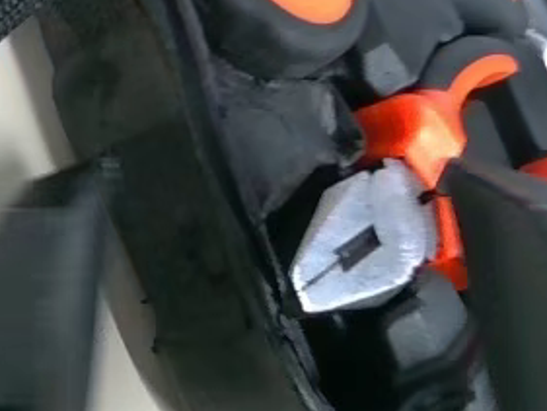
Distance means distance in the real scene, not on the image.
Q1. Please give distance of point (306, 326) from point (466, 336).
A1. The actual distance between point (306, 326) and point (466, 336) is close to 3.4 centimetres.

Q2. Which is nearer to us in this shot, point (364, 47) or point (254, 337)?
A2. Point (364, 47) and point (254, 337) differ in depth, and the closer of them is point (254, 337).

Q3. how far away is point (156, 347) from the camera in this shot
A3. Point (156, 347) appears at a camera distance of 12.7 centimetres.

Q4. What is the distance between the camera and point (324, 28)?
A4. The distance between the lens and point (324, 28) is 13.3 centimetres.

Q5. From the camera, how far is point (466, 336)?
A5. From where the picture was taken, point (466, 336) is about 14.4 centimetres away.

